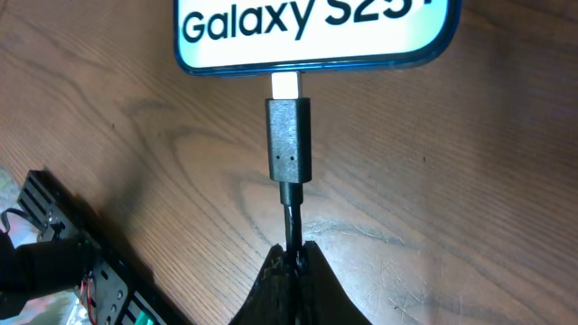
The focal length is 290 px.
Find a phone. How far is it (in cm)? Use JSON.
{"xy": [241, 37], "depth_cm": 8.1}
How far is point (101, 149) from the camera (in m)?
0.42
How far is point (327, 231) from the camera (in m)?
0.27
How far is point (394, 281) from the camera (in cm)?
24.0
